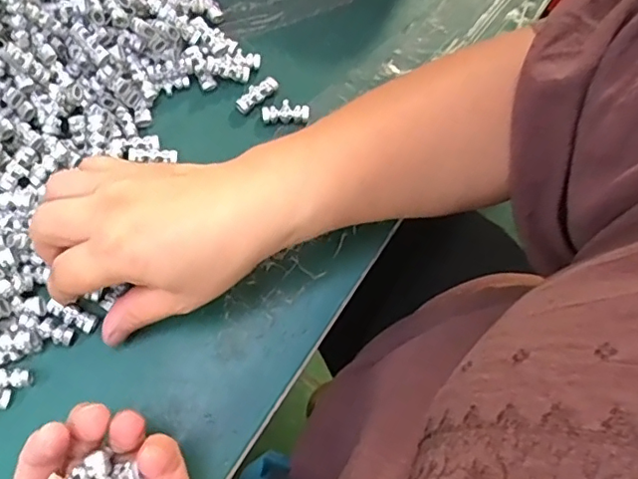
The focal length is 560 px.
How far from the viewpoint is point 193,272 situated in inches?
10.19

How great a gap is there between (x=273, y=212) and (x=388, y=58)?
18.1cm

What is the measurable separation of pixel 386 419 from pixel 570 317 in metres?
0.14

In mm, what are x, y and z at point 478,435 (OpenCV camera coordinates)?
(61, 78, 236)

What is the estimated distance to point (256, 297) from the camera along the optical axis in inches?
12.70

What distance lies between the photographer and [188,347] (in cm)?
30.7

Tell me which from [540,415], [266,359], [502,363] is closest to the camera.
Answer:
[540,415]

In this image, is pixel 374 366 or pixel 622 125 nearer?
pixel 622 125

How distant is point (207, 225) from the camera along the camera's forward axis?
10.11 inches

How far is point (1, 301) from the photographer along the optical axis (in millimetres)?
285

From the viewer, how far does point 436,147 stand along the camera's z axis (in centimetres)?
29.6

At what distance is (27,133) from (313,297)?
197 mm

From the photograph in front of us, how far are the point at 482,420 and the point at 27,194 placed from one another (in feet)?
0.86

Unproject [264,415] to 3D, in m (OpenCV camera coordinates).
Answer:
(-0.031, 0.095, 0.304)

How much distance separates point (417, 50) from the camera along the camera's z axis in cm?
39.5

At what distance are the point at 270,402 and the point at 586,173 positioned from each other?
19.7cm

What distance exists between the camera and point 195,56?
358mm

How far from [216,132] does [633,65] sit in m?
0.22

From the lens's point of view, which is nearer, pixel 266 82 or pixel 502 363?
pixel 502 363

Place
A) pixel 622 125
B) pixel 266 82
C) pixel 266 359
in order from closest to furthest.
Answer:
pixel 622 125 → pixel 266 359 → pixel 266 82

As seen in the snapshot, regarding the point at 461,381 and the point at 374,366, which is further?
the point at 374,366

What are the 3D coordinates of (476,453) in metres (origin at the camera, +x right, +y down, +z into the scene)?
(0.059, 0.083, 0.230)

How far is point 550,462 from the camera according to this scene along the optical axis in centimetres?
20.9
